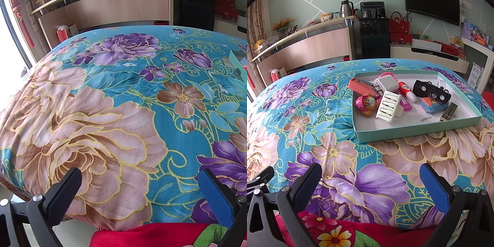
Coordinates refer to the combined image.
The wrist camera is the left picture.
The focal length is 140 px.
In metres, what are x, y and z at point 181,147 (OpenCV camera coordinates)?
(0.067, 0.029, 0.151)

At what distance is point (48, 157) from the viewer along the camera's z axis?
179 millimetres

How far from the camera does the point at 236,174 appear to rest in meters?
0.12

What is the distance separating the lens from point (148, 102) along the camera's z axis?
19.8 centimetres

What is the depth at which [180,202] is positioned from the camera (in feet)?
0.39

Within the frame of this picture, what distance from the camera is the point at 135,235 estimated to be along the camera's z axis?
106 millimetres

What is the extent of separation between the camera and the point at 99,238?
114 mm

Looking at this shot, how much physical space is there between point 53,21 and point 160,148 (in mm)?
1672

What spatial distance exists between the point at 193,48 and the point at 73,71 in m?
0.31

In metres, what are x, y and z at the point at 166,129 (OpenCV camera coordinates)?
(0.054, 0.008, 0.169)

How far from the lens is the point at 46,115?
0.753 feet

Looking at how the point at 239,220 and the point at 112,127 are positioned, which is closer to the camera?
the point at 239,220

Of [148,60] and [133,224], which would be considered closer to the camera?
[133,224]

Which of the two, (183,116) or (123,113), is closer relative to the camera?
(183,116)

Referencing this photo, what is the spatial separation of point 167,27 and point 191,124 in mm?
408

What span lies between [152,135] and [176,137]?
0.097ft

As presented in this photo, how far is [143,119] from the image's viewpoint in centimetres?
18.3
